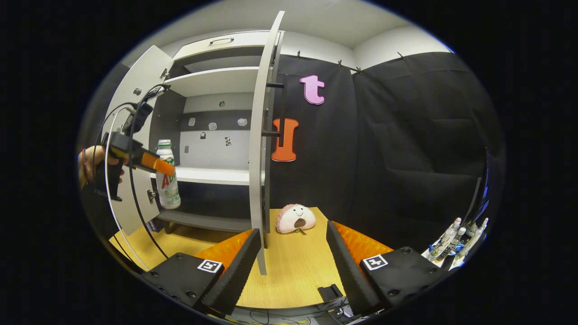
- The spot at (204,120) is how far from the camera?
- 62.6 centimetres.
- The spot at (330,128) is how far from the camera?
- 94.9 centimetres.
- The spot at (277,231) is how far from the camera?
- 67.4 centimetres.
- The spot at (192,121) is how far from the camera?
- 60.8 centimetres.
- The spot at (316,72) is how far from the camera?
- 90.2 centimetres.
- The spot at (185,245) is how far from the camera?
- 44.0 centimetres.
